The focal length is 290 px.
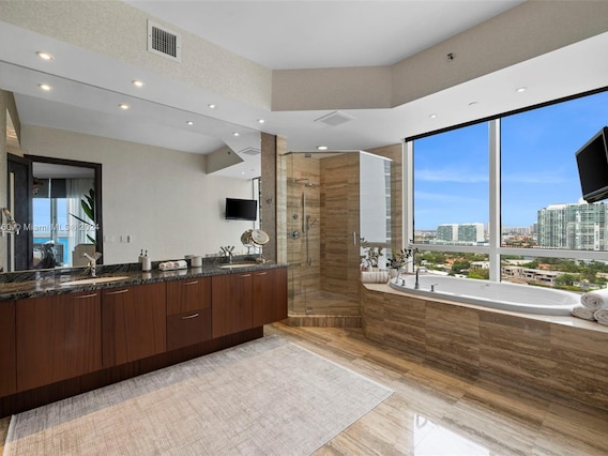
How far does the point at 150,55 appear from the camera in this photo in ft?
7.43

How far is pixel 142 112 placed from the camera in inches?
112

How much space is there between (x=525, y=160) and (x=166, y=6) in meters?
3.65

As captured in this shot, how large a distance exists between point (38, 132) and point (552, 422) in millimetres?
4251

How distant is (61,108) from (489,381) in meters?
4.16

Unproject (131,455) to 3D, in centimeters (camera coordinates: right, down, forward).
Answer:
(-94, 124, 160)

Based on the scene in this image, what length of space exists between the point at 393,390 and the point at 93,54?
10.6ft

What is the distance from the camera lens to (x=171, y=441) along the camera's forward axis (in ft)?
5.59

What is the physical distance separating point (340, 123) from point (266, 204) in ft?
4.43

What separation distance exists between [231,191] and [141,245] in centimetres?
113

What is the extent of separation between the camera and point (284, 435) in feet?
5.74

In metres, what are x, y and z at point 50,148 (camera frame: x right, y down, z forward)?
(-2.08, -0.65, 2.41)

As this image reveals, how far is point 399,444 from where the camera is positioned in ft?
5.44

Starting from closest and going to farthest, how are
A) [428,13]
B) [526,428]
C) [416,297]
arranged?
[526,428] < [428,13] < [416,297]

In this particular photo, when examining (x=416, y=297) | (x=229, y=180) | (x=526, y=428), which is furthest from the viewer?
(x=229, y=180)

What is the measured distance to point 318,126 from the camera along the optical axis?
11.7 feet

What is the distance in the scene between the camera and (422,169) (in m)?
4.10

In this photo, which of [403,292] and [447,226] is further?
[447,226]

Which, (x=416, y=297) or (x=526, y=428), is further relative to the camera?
(x=416, y=297)

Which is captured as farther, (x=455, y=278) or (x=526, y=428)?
(x=455, y=278)

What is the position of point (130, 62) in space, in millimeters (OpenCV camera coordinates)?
(-1281, -1219, 2161)

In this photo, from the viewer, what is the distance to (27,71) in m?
2.19

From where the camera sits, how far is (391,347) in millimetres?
2989
